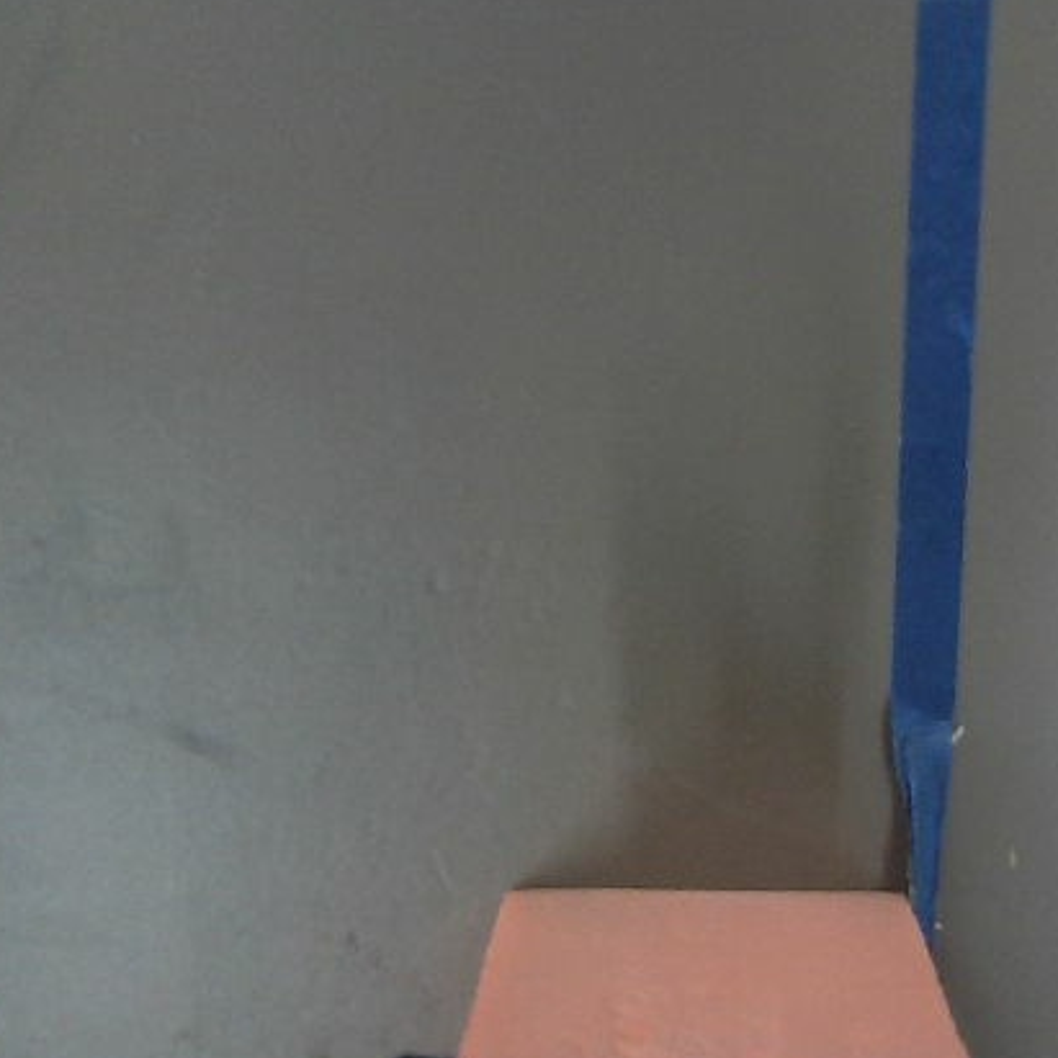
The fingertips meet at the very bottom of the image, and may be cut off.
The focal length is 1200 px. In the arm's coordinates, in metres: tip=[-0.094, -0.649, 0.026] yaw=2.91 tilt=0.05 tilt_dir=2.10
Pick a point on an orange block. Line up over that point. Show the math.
Orange block: at (732, 1051)
Where the gripper would land: (799, 1037)
Error right in the image ≈ -0.011 m
Error up in the image ≈ 0.010 m
Image right, in the arm's axes = (cos(yaw), sin(yaw)) = (cos(2.91), sin(2.91)) = (-0.973, 0.230)
Image up, in the arm's axes = (-sin(yaw), cos(yaw)) = (-0.230, -0.973)
Move = error right × image right + error up × image up = -0.011 × (-0.973, 0.230) + 0.010 × (-0.230, -0.973) = (0.008, -0.012) m
Target = tip + move = (-0.094, -0.649) + (0.008, -0.012) = (-0.086, -0.661) m
Distance to move = √(0.008² + (-0.012)²) = 0.014 m
Already lined up (within 0.02 m)? 0.014 < 0.02, so yes
